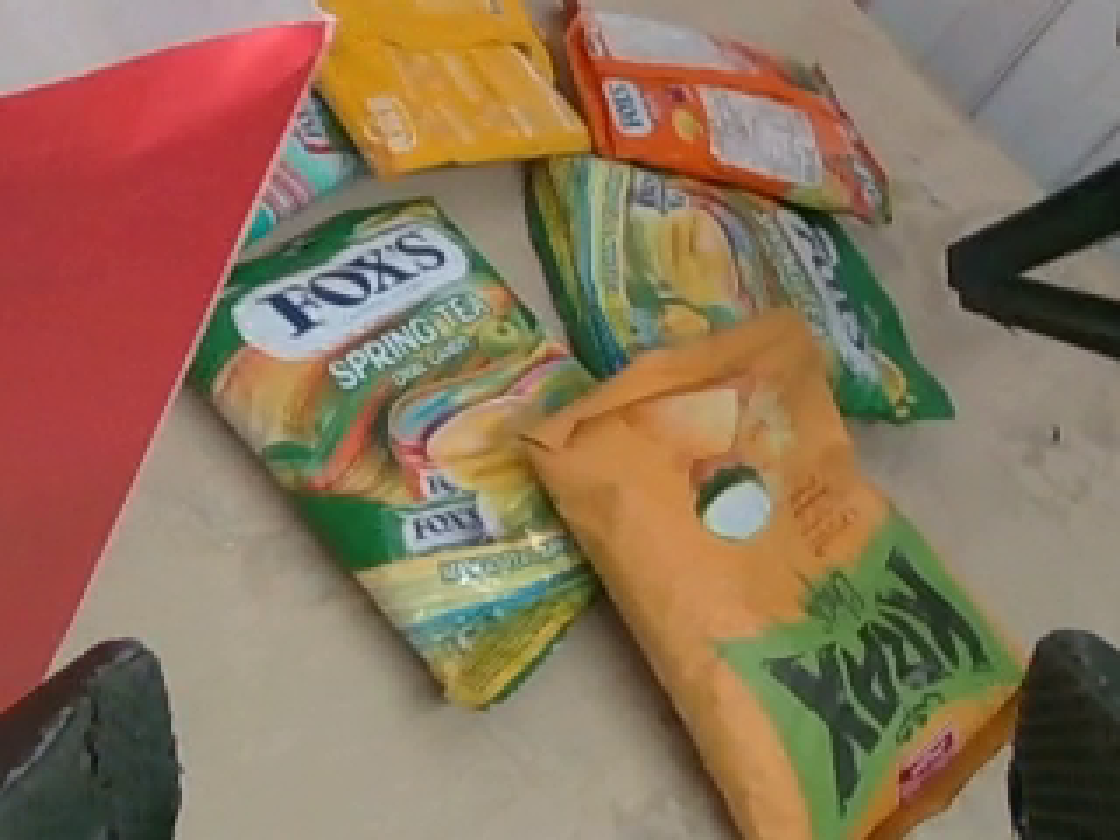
Suppose the packet @ (372, 362) slid a tiny bit right within the picture. Would its on-screen distance from the orange KRAX pouch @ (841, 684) grow? Return JSON.
Answer: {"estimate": "no"}
Using pixel coordinates with the origin at the top-left corner, does the orange KRAX pouch have a smaller x value than the packet @ (372, 362)? Return JSON.
Answer: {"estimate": "no"}
